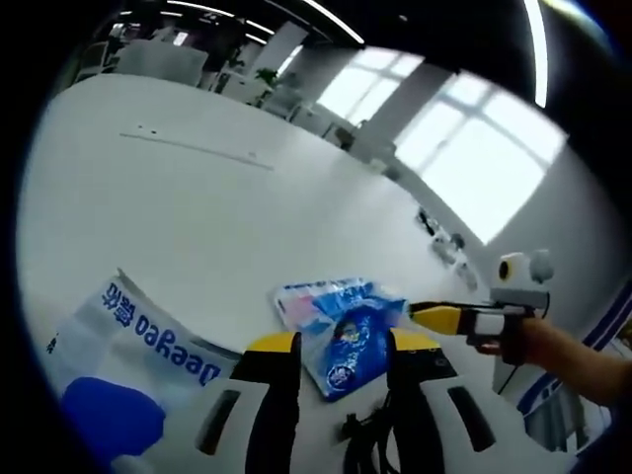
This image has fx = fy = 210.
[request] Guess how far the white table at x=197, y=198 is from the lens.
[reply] 18.4 centimetres
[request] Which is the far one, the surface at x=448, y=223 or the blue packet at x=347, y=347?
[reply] the surface at x=448, y=223
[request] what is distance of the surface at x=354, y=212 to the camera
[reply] 43.8 centimetres
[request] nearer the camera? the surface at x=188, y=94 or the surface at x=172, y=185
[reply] the surface at x=172, y=185
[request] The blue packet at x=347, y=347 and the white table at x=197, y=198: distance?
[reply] 20.7 centimetres
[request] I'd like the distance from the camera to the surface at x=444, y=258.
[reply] 70.7 centimetres
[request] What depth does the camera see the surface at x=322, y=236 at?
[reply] 29.0 centimetres
